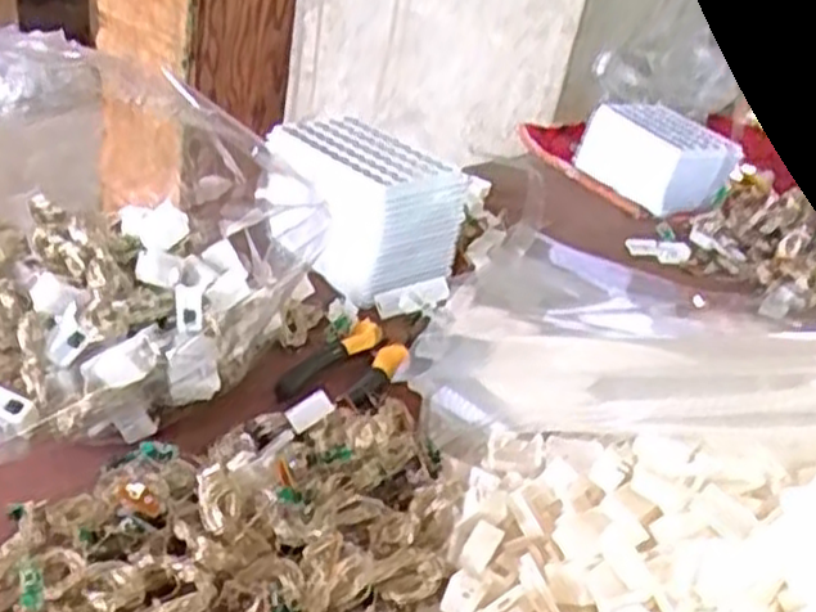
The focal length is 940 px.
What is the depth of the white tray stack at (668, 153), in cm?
96.4
